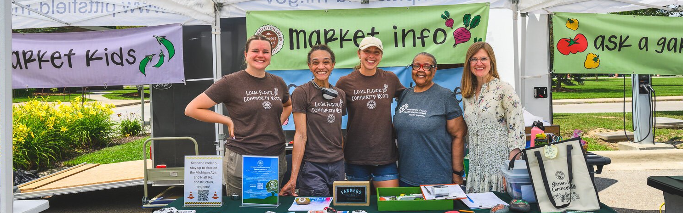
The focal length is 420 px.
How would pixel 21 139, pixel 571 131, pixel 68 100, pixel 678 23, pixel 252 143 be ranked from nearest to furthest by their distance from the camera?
pixel 252 143, pixel 678 23, pixel 21 139, pixel 571 131, pixel 68 100

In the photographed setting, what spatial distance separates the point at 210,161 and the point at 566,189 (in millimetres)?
1780

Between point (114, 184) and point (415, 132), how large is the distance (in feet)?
11.4

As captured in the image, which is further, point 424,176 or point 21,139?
point 21,139

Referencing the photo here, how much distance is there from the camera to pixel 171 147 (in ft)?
15.3

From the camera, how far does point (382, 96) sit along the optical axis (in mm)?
2748

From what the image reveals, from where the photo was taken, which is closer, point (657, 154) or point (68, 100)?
point (657, 154)

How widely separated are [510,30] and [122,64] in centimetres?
370

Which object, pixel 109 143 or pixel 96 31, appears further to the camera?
pixel 109 143

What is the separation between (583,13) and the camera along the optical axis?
12.8ft

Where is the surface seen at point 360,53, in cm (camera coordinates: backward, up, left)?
(-278, 35, -13)

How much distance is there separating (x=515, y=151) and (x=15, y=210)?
2.68 metres

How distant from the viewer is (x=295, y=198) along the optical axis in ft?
7.52

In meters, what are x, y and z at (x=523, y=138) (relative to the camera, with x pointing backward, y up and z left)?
(-2.47, -0.19, -1.08)

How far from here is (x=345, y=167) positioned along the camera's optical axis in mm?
2875

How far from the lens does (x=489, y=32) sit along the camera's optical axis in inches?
159

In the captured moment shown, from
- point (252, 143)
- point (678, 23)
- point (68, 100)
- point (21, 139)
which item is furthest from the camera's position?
point (68, 100)

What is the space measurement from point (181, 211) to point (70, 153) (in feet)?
23.0

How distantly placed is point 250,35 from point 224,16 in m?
0.33

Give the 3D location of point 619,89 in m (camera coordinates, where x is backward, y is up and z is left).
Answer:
(-21.10, 0.88, -14.11)

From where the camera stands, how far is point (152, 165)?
4.72m

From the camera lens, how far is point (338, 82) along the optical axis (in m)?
2.90

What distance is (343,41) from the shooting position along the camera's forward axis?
398cm
